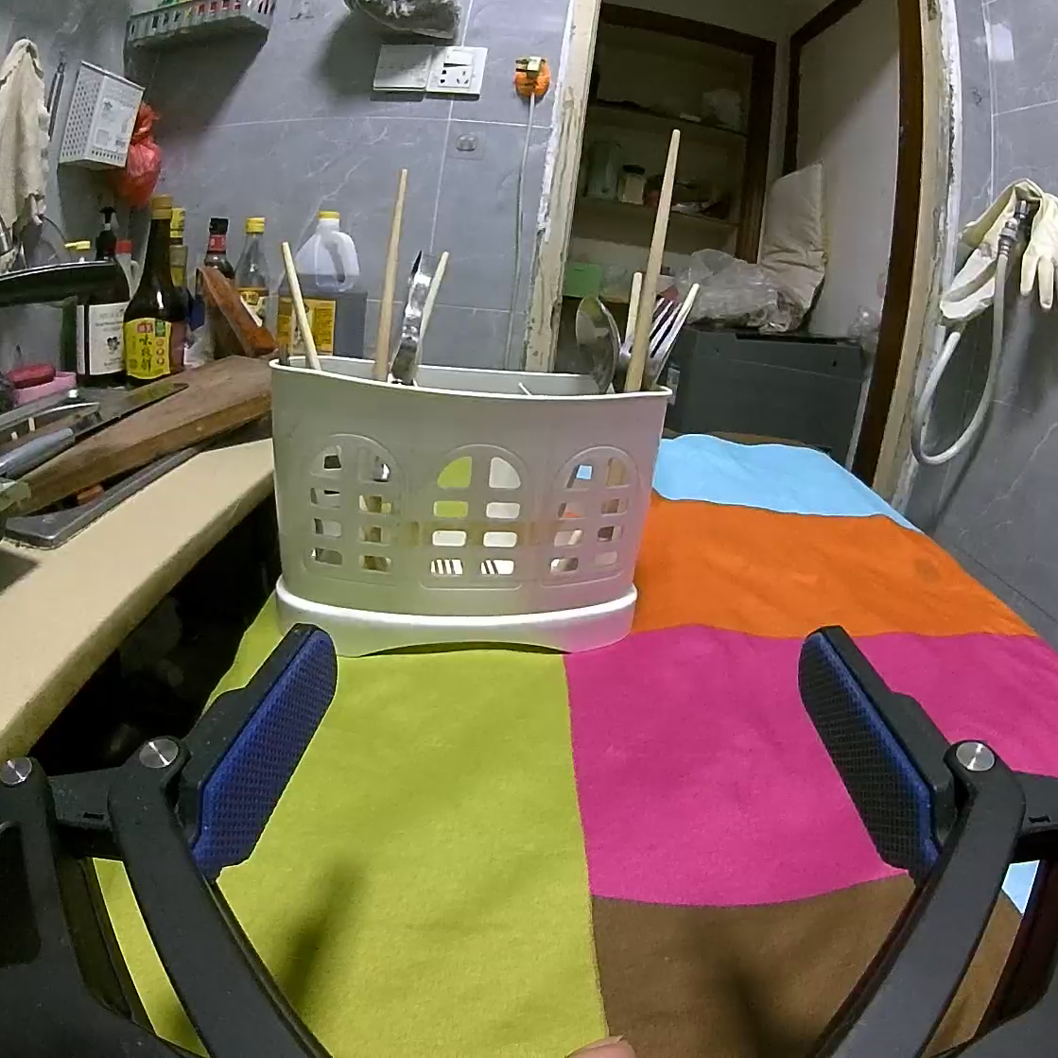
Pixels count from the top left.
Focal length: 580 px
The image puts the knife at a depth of forty-five centimetres.
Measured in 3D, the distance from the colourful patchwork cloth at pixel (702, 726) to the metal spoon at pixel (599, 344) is nineteen centimetres.
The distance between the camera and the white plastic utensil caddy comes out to twenty-four centimetres.
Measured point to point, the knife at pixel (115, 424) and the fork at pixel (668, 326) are fifty-two centimetres apart.
